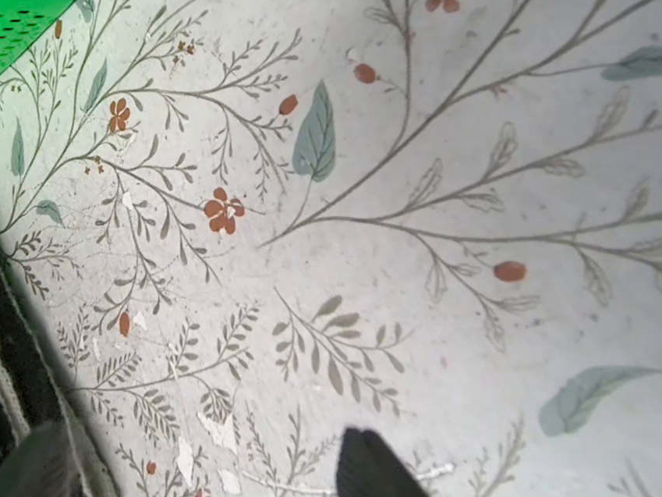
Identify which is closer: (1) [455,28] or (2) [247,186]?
(1) [455,28]

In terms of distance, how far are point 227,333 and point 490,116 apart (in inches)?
5.09

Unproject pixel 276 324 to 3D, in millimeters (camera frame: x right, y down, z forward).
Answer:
(-23, 27, 216)

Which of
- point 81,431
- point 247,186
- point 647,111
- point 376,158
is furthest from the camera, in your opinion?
point 81,431

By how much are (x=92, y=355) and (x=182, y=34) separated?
6.39 inches

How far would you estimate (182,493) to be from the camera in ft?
0.807

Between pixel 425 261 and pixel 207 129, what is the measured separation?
0.105 m

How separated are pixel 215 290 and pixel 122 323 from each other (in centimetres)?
6.4

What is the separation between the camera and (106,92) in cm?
24.9

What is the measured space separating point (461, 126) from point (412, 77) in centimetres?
2.2

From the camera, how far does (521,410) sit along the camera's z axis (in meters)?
0.181

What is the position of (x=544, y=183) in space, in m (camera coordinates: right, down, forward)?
(0.060, -0.019, 0.170)

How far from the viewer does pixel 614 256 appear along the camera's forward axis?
0.544 feet

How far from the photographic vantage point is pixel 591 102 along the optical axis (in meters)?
0.163

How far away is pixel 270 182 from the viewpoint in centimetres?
21.1

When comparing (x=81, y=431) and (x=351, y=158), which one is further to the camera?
(x=81, y=431)

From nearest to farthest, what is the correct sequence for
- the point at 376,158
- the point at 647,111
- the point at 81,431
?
the point at 647,111, the point at 376,158, the point at 81,431

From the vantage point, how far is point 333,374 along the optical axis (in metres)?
0.206

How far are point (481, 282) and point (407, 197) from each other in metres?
0.033

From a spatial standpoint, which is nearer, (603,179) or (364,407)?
(603,179)

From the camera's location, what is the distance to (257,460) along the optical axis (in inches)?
8.87

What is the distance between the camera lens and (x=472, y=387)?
7.30 inches

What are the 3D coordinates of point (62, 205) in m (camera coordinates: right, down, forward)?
(-0.151, -0.021, 0.271)
